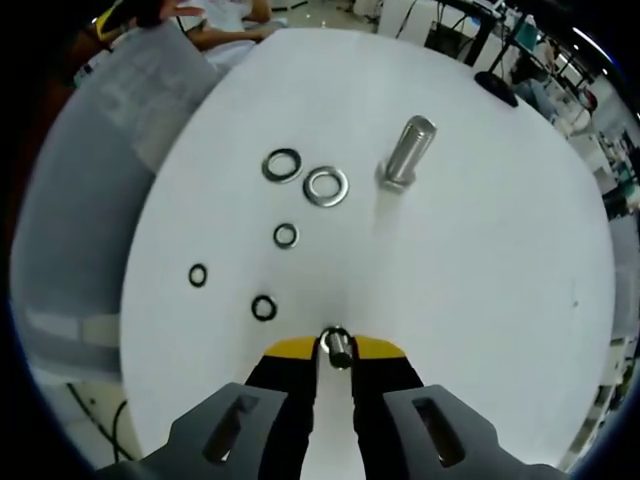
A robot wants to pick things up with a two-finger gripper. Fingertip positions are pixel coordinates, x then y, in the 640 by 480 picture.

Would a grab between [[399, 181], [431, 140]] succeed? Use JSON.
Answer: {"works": true}

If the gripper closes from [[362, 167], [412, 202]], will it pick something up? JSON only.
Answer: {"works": false, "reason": "misses"}

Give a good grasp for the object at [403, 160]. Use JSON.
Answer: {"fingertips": [[374, 133], [436, 179]]}

